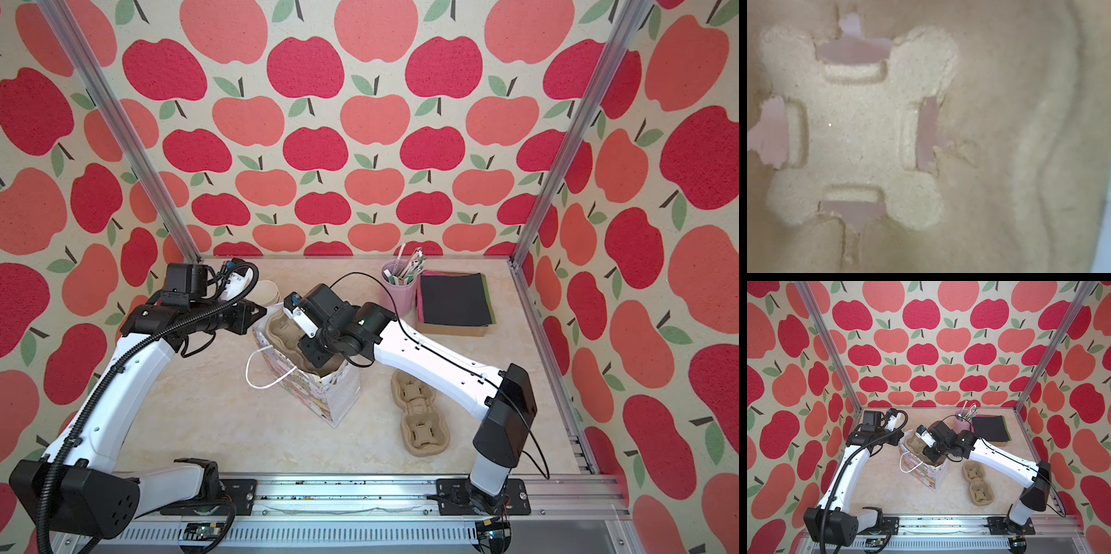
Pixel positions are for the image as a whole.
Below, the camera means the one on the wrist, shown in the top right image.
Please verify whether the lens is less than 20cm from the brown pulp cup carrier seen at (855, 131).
Yes
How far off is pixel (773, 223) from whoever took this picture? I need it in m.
0.111m
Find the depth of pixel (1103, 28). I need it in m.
0.080m
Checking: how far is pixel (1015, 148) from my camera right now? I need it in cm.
9.0cm
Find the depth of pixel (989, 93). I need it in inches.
4.0in
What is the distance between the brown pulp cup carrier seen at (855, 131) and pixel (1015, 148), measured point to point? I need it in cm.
5.0cm
